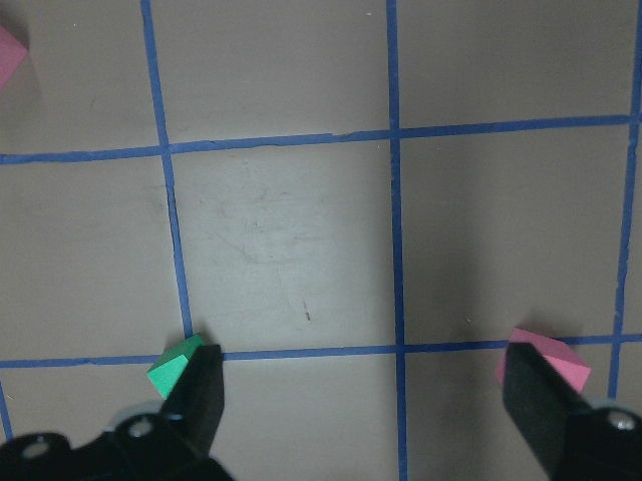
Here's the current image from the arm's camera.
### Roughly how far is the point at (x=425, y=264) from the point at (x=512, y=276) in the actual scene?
9.5 centimetres

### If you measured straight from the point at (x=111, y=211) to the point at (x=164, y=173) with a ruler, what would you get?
7.3 centimetres

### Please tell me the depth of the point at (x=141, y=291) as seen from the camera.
52.7 centimetres

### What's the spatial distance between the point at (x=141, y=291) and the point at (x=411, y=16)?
40.6 centimetres

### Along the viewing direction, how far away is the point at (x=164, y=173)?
49.6 centimetres

